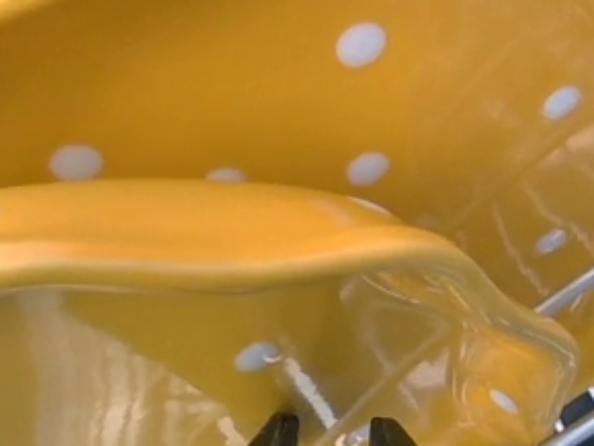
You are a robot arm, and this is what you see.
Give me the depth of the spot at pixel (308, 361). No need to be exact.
Around 6 inches.
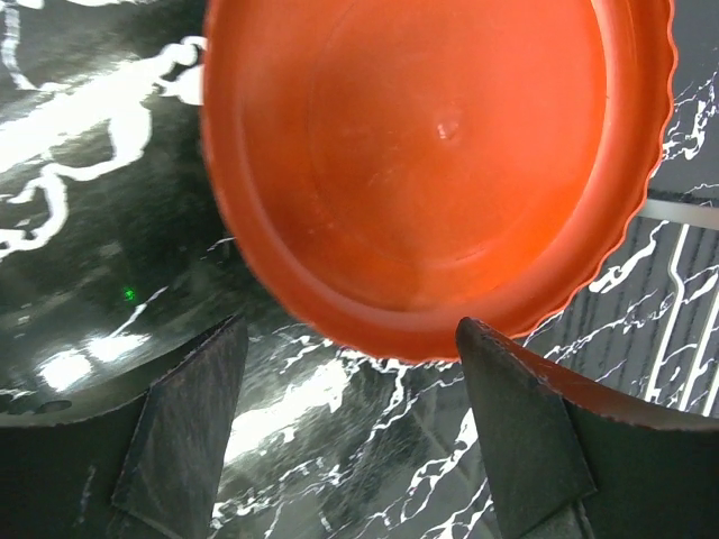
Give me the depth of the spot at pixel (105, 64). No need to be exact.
Around 6 inches.
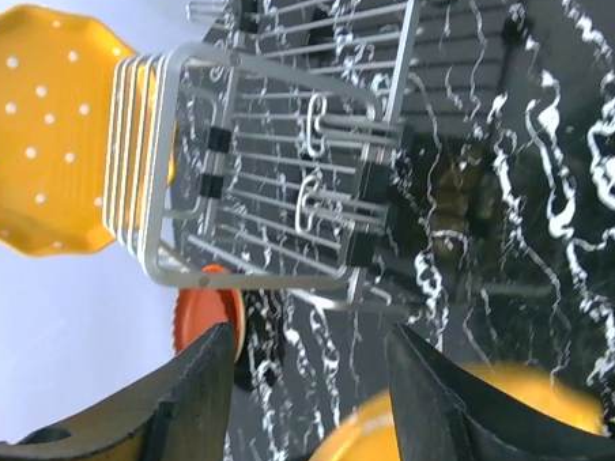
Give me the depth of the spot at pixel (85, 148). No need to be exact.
Around 18 inches.
